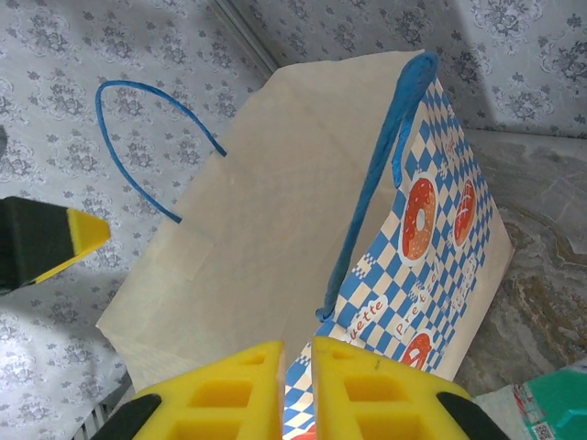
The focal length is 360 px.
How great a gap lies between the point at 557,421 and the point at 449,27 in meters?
0.402

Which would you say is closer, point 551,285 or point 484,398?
point 484,398

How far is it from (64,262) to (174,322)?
0.103 m

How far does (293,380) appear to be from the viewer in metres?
0.164

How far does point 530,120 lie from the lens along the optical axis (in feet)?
1.492

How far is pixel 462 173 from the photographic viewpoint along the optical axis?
241 millimetres

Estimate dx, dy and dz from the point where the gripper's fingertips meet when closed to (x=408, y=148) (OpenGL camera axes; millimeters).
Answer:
(57, 72, -88)

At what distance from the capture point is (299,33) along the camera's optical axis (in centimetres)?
59.0

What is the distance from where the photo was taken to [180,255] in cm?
31.7

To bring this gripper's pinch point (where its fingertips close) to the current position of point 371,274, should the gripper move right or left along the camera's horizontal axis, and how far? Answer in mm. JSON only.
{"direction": "right", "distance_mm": 37}

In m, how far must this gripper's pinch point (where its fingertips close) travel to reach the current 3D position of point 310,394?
0.097

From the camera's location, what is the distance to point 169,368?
0.298 m

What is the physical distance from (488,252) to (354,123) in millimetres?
168

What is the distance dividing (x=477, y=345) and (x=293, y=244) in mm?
219

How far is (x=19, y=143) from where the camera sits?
50.5 centimetres

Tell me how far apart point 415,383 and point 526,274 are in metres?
0.380

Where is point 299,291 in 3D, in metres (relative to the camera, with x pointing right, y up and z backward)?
(0.006, -0.085, -0.426)

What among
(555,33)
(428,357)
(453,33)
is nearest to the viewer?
(428,357)

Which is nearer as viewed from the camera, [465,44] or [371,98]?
[371,98]

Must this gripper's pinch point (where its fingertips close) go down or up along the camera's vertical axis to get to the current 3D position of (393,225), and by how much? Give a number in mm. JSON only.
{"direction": "up", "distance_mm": 33}

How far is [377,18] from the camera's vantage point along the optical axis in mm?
466

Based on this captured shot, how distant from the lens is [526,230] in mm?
398

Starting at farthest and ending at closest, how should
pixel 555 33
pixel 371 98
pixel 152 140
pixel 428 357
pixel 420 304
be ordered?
pixel 152 140 → pixel 555 33 → pixel 371 98 → pixel 428 357 → pixel 420 304

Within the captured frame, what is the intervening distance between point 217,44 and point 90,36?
8.05 inches

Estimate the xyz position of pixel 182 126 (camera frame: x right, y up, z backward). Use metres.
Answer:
(-0.201, 0.169, -0.638)

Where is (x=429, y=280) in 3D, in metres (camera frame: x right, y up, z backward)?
(0.085, -0.038, -0.225)

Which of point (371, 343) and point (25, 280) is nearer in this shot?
point (371, 343)
